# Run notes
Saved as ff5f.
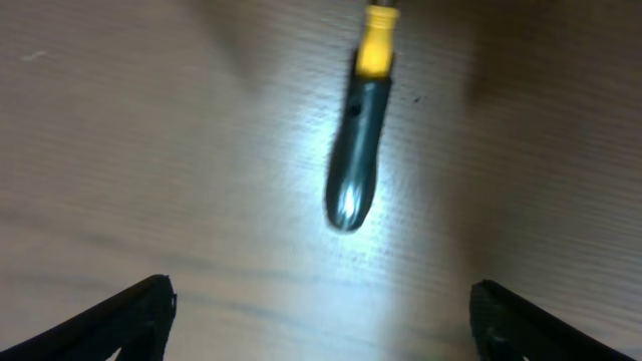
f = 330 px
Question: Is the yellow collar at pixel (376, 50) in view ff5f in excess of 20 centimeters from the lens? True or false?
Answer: false

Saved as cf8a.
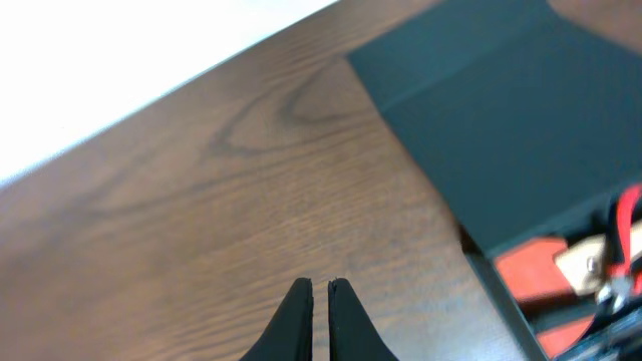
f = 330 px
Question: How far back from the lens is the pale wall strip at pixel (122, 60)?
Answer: 33.6 centimeters

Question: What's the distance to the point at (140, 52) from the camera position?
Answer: 33.6 centimeters

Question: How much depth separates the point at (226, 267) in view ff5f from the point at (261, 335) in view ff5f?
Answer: 3.9 centimeters

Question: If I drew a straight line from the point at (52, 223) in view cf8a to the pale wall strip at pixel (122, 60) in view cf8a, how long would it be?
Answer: 23.4 centimeters

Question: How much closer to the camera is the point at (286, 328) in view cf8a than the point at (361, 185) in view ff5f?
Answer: 8.2 centimeters

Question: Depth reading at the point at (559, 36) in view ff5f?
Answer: 12.0 centimeters

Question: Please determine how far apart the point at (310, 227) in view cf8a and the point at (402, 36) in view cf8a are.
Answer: 23.2 centimeters

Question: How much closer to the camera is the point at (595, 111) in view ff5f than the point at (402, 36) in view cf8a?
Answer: 22.1 centimeters

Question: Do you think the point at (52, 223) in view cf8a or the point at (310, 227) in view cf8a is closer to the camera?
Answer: the point at (310, 227) in view cf8a

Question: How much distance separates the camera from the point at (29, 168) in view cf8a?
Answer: 43.1 centimeters

